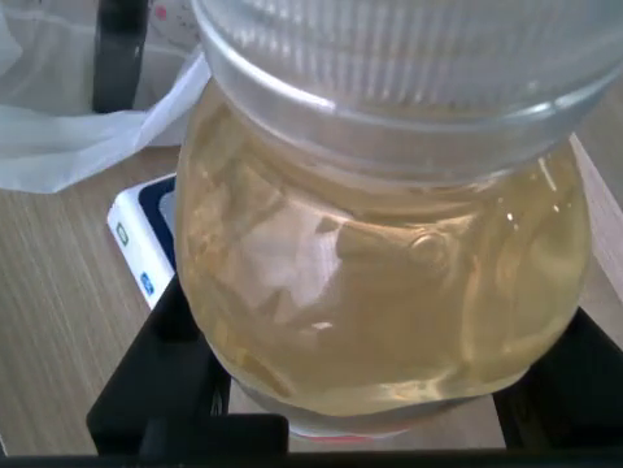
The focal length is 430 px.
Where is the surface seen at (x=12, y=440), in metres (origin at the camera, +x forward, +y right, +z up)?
(0.279, -0.198, -0.136)

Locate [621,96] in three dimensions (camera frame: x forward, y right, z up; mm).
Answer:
(298, 218, 97)

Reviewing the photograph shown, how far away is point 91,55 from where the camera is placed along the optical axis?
1.337 ft

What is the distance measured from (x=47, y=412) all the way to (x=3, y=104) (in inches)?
9.64

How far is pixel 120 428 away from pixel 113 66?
1.127 ft

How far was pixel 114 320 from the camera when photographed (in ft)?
1.103

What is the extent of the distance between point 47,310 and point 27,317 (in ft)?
0.043

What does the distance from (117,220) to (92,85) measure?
12.4 centimetres

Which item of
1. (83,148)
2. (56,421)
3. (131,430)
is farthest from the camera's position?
(83,148)

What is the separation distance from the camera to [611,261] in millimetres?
241

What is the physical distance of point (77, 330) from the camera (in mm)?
321

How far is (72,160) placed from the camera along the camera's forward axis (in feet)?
1.096

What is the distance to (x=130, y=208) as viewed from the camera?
12.62 inches

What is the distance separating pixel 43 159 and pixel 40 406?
179 millimetres

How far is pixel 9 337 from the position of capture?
0.299m

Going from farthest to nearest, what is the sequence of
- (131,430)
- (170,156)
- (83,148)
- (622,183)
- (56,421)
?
1. (170,156)
2. (83,148)
3. (56,421)
4. (622,183)
5. (131,430)

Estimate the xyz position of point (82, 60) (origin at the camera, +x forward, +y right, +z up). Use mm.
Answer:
(402, -218, 165)

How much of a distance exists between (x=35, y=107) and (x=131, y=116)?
8.7 centimetres

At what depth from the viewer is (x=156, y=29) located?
0.452 m

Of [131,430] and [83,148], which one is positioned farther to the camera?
[83,148]

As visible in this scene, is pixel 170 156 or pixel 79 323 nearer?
pixel 79 323

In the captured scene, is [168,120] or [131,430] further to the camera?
[168,120]

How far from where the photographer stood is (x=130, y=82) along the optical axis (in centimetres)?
35.3
